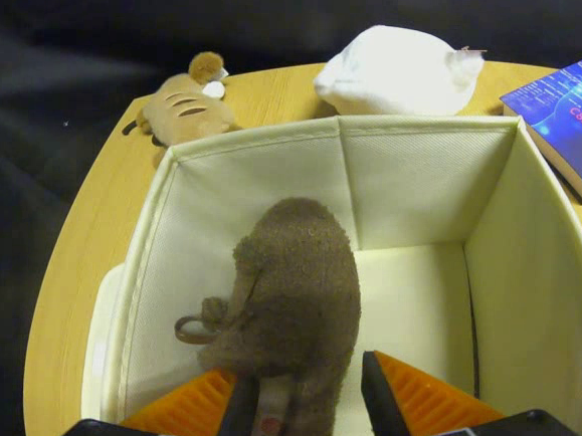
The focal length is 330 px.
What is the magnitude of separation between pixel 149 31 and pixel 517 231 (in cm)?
65.2

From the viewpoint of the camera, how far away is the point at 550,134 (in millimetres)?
271

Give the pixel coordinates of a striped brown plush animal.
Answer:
[184, 109]

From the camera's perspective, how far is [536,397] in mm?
106

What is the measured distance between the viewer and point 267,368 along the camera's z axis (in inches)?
5.00

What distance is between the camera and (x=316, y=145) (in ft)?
0.572

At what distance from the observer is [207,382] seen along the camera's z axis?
0.370 feet

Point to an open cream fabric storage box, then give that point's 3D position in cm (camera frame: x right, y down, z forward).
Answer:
(533, 254), at (12.3, 2.1, 13.4)

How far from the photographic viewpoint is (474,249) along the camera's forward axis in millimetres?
234

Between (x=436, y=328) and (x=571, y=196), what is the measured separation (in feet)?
0.764

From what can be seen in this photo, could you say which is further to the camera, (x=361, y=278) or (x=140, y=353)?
(x=361, y=278)

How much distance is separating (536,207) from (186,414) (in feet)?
0.589

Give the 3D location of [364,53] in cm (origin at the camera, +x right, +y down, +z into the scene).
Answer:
(7.1, -19.0, 28.7)

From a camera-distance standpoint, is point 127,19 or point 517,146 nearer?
point 517,146

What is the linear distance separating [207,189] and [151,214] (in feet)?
0.161

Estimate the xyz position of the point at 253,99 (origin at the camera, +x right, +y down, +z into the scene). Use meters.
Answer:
(-0.058, -0.204, 0.468)

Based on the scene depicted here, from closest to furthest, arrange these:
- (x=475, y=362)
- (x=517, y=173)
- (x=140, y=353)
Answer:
1. (x=140, y=353)
2. (x=517, y=173)
3. (x=475, y=362)

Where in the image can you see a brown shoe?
[293, 304]

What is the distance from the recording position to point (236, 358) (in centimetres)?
12.9

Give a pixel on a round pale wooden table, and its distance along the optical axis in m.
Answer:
(80, 254), 0.389 m

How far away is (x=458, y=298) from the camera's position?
0.241 meters

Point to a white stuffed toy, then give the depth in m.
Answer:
[397,71], 0.275 m
